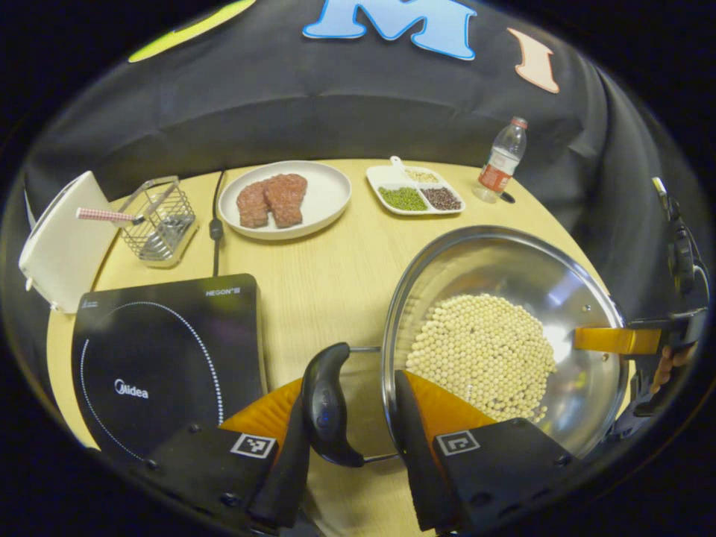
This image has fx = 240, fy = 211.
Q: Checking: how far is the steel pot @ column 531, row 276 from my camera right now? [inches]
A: 8.6 in
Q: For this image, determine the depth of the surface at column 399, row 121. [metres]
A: 0.404 m
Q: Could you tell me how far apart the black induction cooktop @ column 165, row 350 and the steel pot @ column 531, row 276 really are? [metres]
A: 0.383 m
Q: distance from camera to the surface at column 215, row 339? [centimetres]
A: 16.7 cm
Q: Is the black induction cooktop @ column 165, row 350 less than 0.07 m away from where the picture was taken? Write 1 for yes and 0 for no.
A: 0
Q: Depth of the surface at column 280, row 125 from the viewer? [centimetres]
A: 37.3 cm
